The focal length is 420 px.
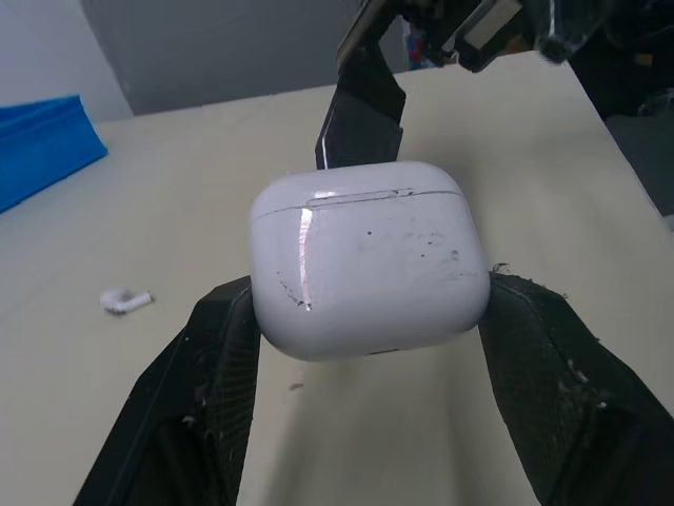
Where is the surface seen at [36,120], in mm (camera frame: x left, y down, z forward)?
(362, -159, 496)

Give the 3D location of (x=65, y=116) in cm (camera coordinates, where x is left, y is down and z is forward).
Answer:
(34.7, -17.4, 52.7)

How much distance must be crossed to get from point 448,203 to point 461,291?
20 mm

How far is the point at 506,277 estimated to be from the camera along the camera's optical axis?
0.284ft

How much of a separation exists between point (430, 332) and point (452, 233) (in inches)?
0.83

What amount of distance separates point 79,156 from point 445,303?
60.9cm

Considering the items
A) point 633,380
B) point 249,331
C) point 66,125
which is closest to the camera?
point 633,380

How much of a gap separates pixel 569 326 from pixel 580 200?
218 millimetres

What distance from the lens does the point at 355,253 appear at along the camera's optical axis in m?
0.084

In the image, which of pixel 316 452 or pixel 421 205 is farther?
pixel 316 452

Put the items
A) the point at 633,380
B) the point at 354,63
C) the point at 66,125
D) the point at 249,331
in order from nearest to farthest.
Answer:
the point at 633,380
the point at 249,331
the point at 354,63
the point at 66,125

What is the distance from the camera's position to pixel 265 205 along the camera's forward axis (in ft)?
0.299

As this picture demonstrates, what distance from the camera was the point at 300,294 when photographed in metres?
0.080

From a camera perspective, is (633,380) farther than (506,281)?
No

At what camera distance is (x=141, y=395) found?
62 mm

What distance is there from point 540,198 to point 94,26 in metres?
0.973

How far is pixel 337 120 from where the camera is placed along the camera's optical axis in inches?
5.61

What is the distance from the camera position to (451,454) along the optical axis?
0.138 metres

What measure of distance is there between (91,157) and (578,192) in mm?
581

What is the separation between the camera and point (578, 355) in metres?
0.063

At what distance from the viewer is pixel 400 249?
0.277ft

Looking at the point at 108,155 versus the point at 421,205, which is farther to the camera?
the point at 108,155

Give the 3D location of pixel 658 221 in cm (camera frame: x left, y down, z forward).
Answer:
(-17.3, -1.7, 22.2)
